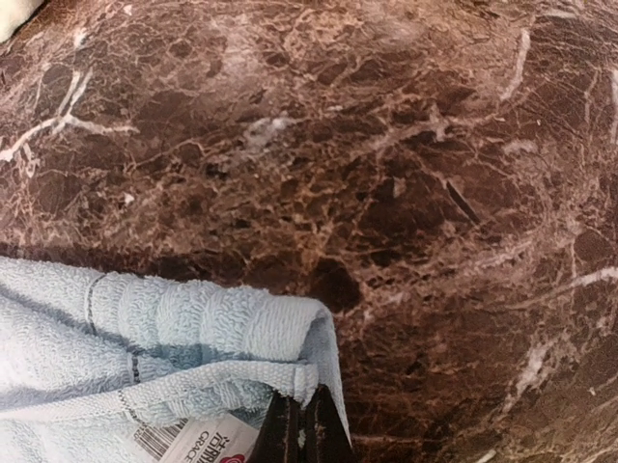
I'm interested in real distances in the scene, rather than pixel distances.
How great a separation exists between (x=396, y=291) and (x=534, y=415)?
0.075 metres

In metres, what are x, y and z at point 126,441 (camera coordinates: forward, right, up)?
(0.091, -0.062, -0.075)

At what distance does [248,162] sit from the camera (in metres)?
0.105

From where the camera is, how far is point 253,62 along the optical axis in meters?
0.108

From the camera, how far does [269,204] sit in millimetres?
103

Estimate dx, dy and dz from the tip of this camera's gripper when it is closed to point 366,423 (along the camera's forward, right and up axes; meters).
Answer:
(0.001, 0.021, -0.011)

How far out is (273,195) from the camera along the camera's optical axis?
0.103 m

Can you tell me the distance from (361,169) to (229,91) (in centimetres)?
5.4

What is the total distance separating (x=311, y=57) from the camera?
0.346 ft

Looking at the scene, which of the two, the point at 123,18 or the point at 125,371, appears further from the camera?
the point at 123,18

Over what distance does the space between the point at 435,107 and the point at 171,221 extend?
9.7cm

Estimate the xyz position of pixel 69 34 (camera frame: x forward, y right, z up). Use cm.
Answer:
(12.3, -12.2, 10.4)

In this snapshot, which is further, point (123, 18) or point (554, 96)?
point (123, 18)

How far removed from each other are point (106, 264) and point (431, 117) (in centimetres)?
12.7

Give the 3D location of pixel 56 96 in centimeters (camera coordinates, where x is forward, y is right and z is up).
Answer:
(12.0, -11.7, 6.5)

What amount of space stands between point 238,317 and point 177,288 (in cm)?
2.2

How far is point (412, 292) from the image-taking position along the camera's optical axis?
3.79 inches

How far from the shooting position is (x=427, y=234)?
0.097m

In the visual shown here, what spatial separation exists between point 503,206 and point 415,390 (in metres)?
0.066

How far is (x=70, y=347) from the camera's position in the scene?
9.3 centimetres

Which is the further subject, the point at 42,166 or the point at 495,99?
the point at 42,166

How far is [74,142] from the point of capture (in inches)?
4.55

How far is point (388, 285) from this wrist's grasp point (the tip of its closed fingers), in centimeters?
4.5

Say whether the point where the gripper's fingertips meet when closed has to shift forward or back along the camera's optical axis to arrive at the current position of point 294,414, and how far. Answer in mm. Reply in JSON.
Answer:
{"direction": "back", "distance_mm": 17}

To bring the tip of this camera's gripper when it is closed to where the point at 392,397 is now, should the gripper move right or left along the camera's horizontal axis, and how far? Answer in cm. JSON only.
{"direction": "right", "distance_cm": 2.9}
